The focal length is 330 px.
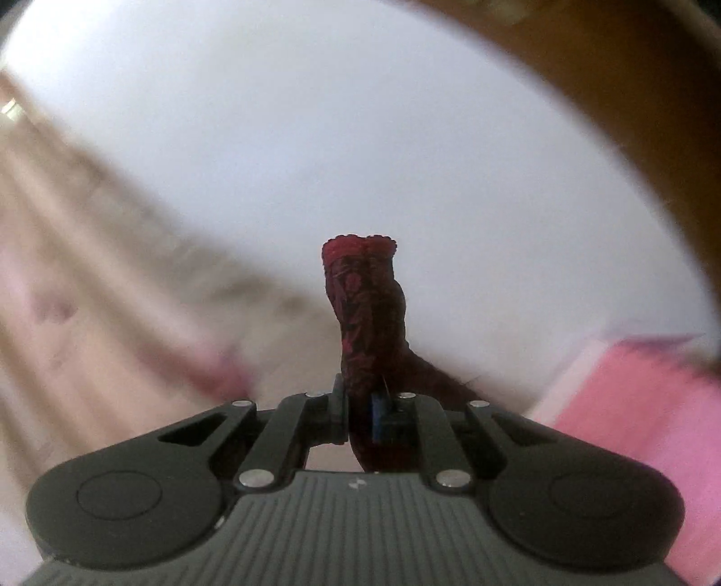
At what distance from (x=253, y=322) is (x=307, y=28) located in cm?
41.6

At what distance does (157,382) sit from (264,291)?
254mm

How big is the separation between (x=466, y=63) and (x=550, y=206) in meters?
0.198

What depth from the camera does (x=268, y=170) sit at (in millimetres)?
417

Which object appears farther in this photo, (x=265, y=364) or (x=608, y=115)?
(x=265, y=364)

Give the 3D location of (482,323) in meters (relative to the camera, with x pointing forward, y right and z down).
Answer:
(0.411, 0.167, 0.027)

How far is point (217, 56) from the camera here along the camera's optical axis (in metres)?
0.364

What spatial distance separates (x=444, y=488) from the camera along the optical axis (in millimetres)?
54

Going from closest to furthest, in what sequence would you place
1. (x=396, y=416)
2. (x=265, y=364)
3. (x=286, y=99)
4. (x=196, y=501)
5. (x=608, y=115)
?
(x=196, y=501)
(x=396, y=416)
(x=608, y=115)
(x=286, y=99)
(x=265, y=364)

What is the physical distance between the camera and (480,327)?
16.25 inches

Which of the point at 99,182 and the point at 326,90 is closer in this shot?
the point at 326,90

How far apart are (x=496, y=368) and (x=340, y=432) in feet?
1.287

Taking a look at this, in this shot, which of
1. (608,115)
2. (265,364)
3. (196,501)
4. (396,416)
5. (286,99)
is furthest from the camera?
(265,364)

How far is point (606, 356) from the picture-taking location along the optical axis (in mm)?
308

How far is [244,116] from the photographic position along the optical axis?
39.3 centimetres

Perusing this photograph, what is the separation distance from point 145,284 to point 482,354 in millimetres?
522

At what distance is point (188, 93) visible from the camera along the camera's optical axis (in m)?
0.394

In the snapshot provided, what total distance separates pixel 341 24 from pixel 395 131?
16.9cm

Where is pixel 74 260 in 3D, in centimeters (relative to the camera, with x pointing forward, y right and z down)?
(47.9, -53.9, -8.1)

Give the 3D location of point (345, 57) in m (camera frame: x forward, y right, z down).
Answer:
(0.335, -0.010, -0.305)

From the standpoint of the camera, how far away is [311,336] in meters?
0.449

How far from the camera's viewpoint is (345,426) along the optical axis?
94mm
